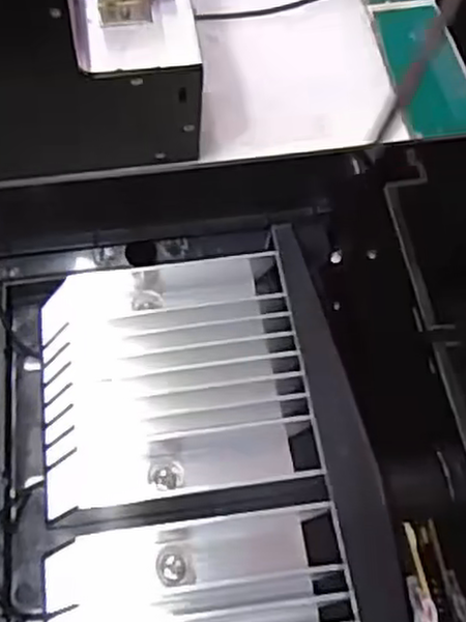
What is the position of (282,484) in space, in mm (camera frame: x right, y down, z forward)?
(12, 43, 208)

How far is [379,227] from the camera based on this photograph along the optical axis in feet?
0.93

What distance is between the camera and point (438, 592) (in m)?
0.26

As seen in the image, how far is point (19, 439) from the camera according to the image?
0.23 meters

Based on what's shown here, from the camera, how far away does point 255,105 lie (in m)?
0.41

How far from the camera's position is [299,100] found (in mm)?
409

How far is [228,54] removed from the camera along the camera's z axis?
0.42 m

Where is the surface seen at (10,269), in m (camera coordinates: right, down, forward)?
(-0.075, -0.015, 0.250)

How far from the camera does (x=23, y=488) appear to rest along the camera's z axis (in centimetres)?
22.4

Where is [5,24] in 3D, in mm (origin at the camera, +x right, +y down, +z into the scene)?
(-91, -114, 277)

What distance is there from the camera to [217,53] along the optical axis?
16.43 inches

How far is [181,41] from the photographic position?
0.32 meters
